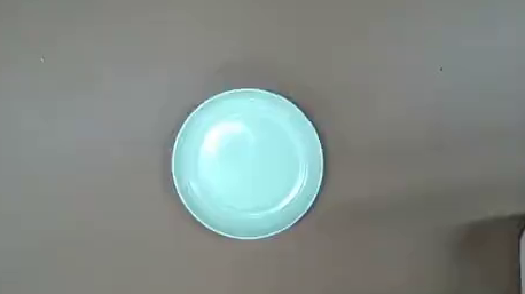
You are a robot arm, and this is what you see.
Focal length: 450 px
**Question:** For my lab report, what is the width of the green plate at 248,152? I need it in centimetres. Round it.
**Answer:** 20

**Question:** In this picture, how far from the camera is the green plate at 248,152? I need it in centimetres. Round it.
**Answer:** 60

